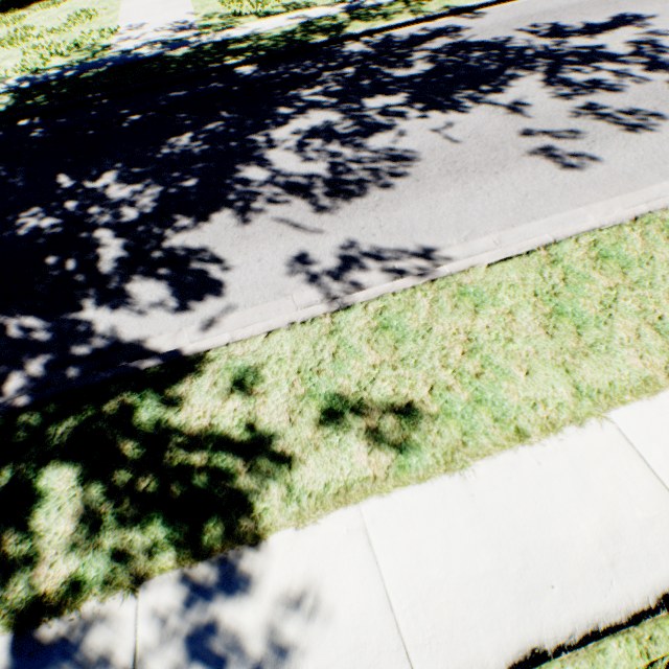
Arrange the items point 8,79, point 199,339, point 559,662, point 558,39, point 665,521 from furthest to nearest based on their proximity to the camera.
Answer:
point 8,79, point 558,39, point 199,339, point 665,521, point 559,662

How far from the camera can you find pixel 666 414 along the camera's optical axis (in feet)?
9.20

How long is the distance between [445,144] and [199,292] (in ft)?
15.5

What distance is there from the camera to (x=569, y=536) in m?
2.41

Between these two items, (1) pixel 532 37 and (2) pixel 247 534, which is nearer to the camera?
(2) pixel 247 534

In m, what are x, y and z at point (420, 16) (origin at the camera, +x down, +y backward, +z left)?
(-8.89, -9.34, -2.41)

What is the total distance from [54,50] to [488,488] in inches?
720

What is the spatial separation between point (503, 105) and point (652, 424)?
612 cm

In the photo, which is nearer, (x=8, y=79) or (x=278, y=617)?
(x=278, y=617)

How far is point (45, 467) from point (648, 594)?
15.9 feet

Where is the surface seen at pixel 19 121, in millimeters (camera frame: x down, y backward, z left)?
(-5346, -8406, 7920)

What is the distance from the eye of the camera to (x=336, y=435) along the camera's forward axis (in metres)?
2.99

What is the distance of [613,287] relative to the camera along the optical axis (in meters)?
3.56

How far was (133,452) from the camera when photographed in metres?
3.11

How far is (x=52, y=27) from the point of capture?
548 inches

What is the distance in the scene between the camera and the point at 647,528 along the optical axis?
2.39m

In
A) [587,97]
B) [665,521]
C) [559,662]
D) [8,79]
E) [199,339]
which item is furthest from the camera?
[8,79]

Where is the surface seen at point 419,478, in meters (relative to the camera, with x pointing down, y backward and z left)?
(1.17, -2.73, -0.69)

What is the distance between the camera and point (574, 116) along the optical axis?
5.76 m

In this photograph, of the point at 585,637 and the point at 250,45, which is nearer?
the point at 585,637

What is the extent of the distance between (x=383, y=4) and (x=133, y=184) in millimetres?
10072

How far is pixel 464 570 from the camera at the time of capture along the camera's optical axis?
237 centimetres

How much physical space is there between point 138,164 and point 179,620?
23.6ft
